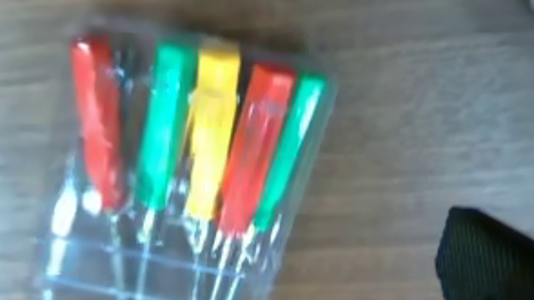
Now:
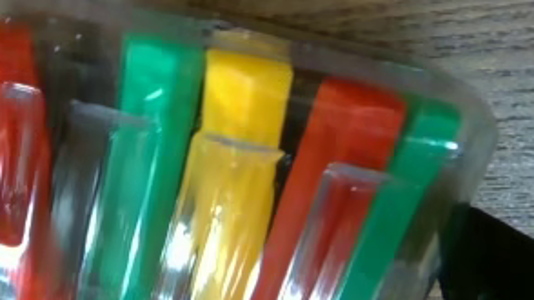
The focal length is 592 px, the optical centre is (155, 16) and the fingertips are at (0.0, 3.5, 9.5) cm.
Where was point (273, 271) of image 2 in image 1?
[234, 164]
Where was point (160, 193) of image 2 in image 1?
[177, 124]
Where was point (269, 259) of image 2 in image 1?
[232, 157]
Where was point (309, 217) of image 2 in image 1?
[252, 132]
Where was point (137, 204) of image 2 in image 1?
[165, 130]
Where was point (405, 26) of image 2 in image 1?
[300, 36]
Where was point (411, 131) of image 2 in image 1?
[300, 87]
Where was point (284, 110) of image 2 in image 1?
[237, 77]
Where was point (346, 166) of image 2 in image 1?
[268, 105]
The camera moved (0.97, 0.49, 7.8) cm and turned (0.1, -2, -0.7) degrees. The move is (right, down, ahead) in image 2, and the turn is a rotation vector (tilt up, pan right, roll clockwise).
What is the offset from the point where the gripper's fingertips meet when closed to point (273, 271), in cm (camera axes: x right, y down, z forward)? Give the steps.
Same point in image 1: (234, 164)
Lens distortion: small
With the camera's turn undone = (234, 164) rotated by (-0.1, 2, 0.7) degrees = (253, 167)
Shift in y = 167 - 271 = -104 px
Pixels from centre = 167 - 16 = 151 px
Depth = (focal length * move down - pixels from centre * move ahead) / shift = (592 * 0.49 - 151 * 7.8) / (-104) = (290.08 - 1177.8) / (-104) = -887.72 / (-104) = 8.5 cm
Right of the camera = (x - centre x) * depth / focal length = (273 - 155) * 8.5 / 592 = 1.7 cm
Down from the camera = (y - centre y) * depth / focal length = (271 - 16) * 8.5 / 592 = 3.7 cm
Offset = (right, down, depth) - fingertips = (1.7, 3.7, 8.5) - (0.0, 3.5, 9.5) = (1.7, 0.2, -1.0) cm
Would closing now pinch that exact spot? yes
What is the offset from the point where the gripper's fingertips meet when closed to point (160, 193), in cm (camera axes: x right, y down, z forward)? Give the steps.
Same point in image 1: (177, 124)
Lens distortion: small
With the camera's turn undone = (177, 124) rotated by (-0.1, 2, 0.7) degrees = (196, 126)
Shift in y = 126 - 193 = -67 px
Pixels from centre = 126 - 16 = 110 px
Depth = (focal length * move down - pixels from centre * move ahead) / shift = (592 * 0.49 - 110 * 7.8) / (-67) = (290.08 - 858) / (-67) = -567.92 / (-67) = 8.5 cm
Right of the camera = (x - centre x) * depth / focal length = (160 - 155) * 8.5 / 592 = 0.1 cm
Down from the camera = (y - centre y) * depth / focal length = (193 - 16) * 8.5 / 592 = 2.5 cm
Offset = (right, down, depth) - fingertips = (0.1, 2.5, 8.5) - (0.0, 3.5, 9.5) = (0.1, -1.0, -1.0) cm
Would closing now pinch that exact spot? maybe
